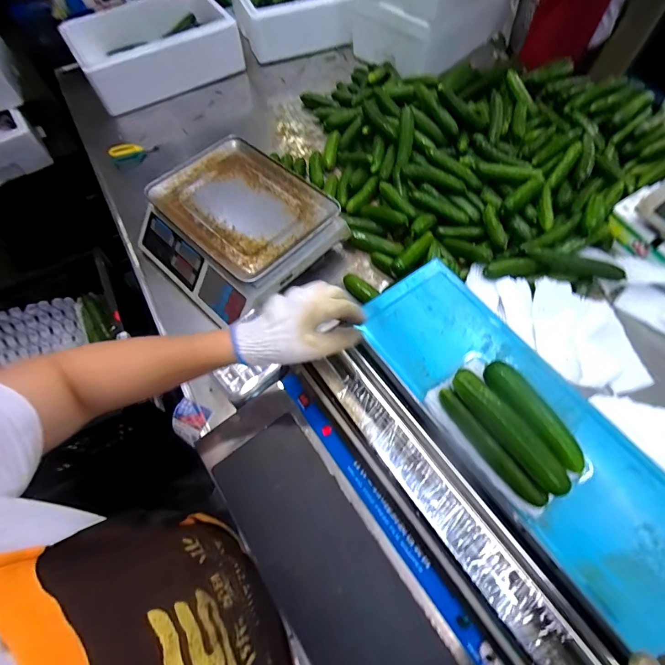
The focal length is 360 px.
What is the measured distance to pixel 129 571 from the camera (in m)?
0.251

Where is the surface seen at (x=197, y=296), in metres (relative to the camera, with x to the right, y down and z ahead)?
(-0.261, -0.070, 0.689)

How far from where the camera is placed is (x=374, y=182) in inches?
31.69

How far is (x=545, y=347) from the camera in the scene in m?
0.616

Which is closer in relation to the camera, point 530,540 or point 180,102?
point 530,540

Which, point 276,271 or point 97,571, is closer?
point 97,571

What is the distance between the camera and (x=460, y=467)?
1.326ft

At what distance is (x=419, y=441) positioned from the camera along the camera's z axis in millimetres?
427

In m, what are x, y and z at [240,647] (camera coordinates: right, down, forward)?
(-0.081, 0.275, 0.310)

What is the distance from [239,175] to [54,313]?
0.551 m

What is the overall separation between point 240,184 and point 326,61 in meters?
0.647

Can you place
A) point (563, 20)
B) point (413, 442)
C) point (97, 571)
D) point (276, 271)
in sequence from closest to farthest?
point (97, 571) → point (413, 442) → point (276, 271) → point (563, 20)

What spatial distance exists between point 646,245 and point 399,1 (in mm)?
828

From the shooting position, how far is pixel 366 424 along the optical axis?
0.423m

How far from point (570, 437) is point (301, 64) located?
44.14 inches

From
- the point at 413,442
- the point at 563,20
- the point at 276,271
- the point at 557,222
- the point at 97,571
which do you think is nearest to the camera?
the point at 97,571

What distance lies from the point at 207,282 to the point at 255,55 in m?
0.789

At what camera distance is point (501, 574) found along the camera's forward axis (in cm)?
35.6

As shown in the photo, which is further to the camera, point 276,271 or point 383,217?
point 383,217

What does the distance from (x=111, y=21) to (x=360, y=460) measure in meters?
1.332

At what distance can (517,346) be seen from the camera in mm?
470

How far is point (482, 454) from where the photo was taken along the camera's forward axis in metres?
0.383

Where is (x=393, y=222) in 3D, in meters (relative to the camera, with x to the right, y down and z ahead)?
(0.128, -0.231, 0.746)
